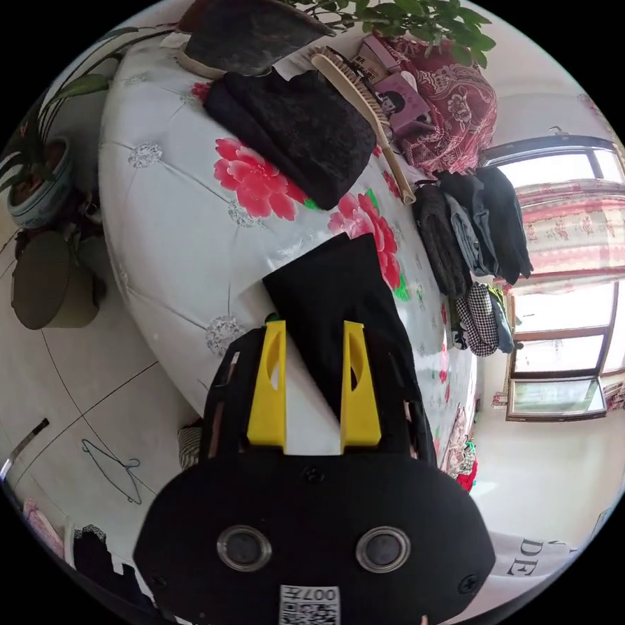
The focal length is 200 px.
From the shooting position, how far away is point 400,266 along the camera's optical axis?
389mm

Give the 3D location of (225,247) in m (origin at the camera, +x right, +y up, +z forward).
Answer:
(-0.076, 0.057, 0.157)

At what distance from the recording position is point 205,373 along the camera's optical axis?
0.14 metres

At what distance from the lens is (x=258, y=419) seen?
6.5cm

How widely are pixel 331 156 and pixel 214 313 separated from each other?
262 millimetres

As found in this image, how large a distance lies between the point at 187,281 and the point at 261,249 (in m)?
0.08

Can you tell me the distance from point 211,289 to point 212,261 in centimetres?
2.4

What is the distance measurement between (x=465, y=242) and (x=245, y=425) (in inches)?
28.15

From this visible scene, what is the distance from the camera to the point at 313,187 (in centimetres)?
22.6

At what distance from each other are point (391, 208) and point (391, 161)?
0.16m

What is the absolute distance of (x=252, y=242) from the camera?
17.6 cm

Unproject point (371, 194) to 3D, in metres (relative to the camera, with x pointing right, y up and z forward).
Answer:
(0.117, 0.239, 0.348)

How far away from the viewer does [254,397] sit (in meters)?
0.07

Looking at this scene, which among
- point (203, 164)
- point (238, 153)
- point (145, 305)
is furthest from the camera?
point (238, 153)

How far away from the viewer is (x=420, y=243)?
517mm

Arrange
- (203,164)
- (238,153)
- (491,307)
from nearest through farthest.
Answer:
(203,164)
(238,153)
(491,307)

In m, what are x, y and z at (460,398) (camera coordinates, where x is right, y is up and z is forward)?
(0.849, -0.487, 0.864)

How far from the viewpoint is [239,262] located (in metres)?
0.17

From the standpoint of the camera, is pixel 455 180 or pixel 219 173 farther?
pixel 455 180

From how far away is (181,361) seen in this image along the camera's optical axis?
0.13m

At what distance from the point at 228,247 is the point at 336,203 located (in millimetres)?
161

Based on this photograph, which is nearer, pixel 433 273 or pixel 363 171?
pixel 363 171
